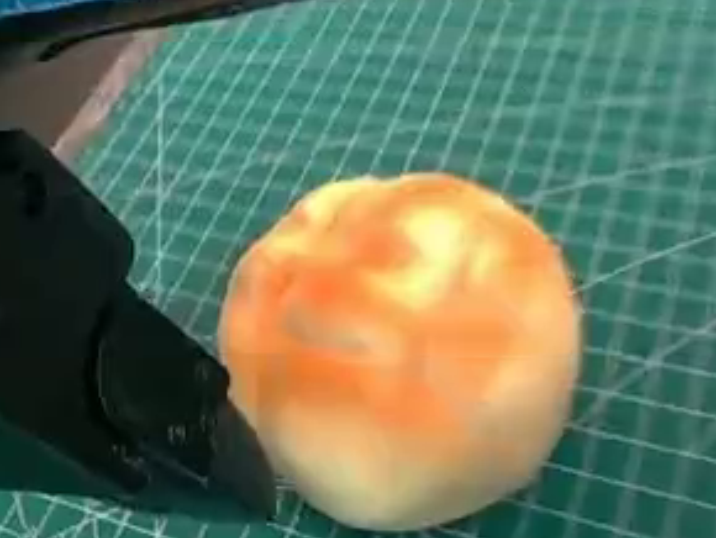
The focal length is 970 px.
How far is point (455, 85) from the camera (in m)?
0.296
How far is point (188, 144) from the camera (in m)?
0.300
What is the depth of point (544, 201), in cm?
26.1
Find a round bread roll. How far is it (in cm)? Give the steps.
Location: (401, 324)
Opposite edges: (364, 178), (445, 522)
Apparent size = sqrt((445 - 364)**2 + (522 - 178)**2) = 353 px
Real size ~ 7.5 cm
Depth = focal length * real size / apparent size = 970 * 7.5 / 353 = 20.6 cm
